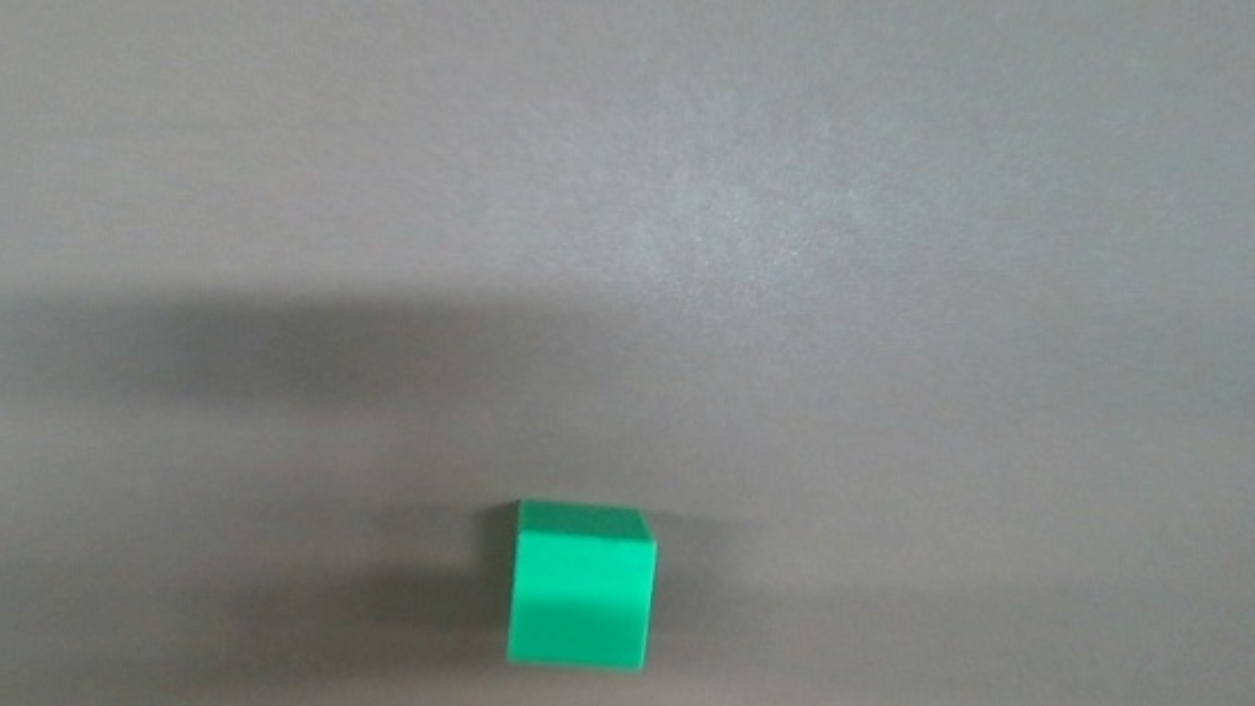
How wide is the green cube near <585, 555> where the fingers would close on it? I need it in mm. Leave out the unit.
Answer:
35
